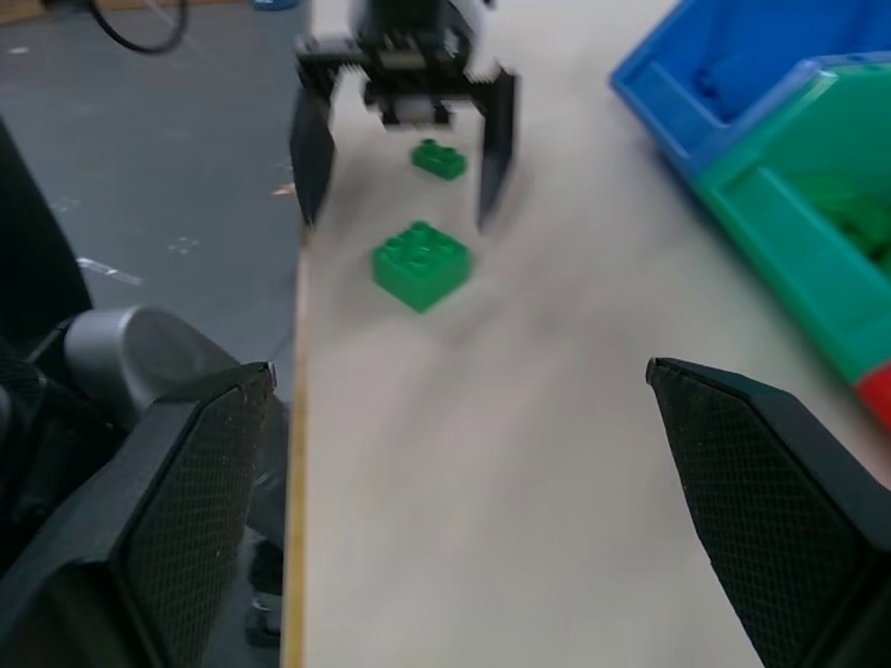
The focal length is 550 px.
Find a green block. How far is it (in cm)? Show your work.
Pixel: (419, 265)
Opposite edges: (386, 290), (454, 239)
Apparent size = √((454 - 386)² + (290 - 239)²) = 85 px
True size ≈ 3.7 cm
Distance from the camera = focal length × true size / apparent size = 550 × 3.7 / 85 = 23.9 cm
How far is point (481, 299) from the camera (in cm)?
25.5
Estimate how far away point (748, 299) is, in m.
0.244
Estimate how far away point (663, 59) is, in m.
0.322
